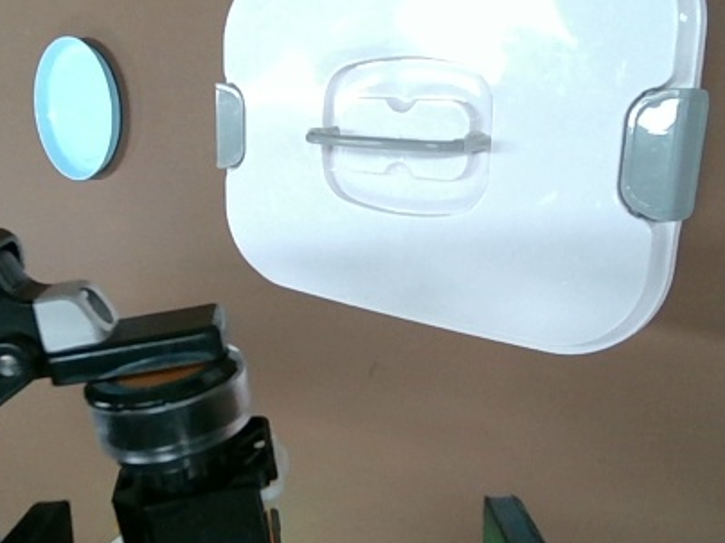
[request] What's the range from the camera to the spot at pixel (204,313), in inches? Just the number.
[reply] 9.2
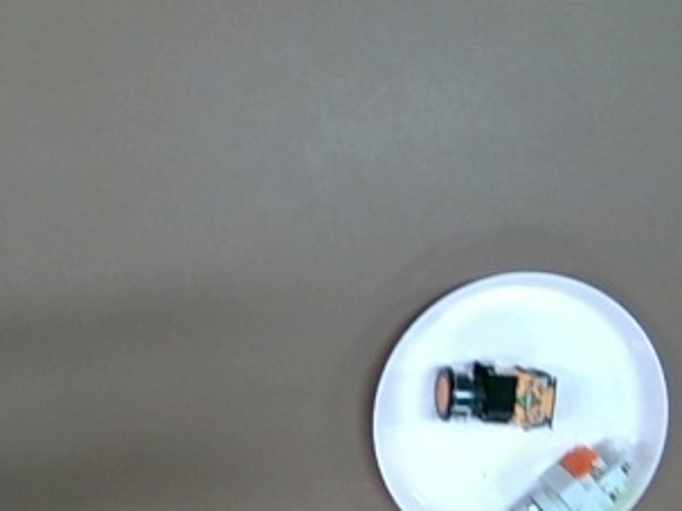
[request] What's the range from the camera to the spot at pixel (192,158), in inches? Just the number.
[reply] 20.9
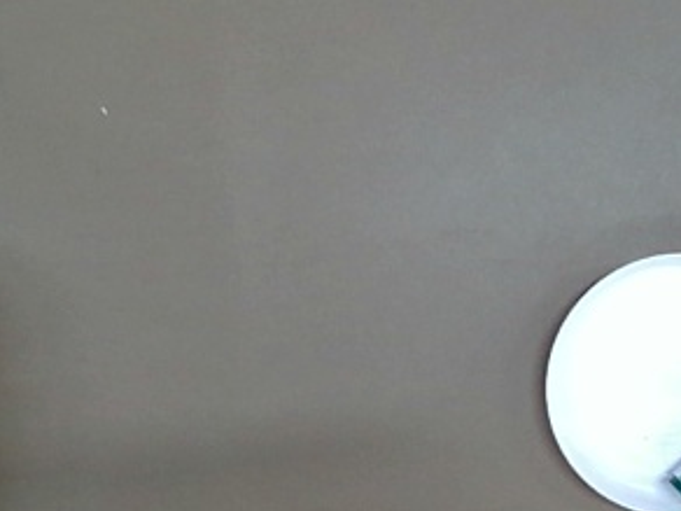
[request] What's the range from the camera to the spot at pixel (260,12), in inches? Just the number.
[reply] 25.9
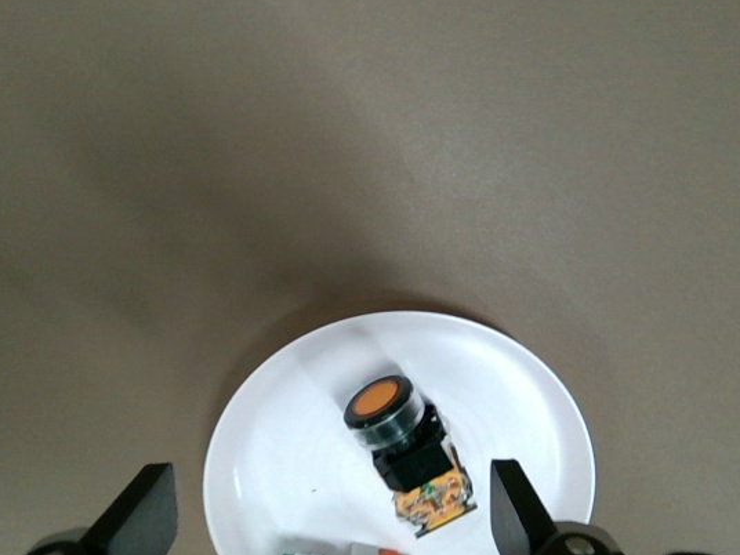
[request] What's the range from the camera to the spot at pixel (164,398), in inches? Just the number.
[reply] 10.1
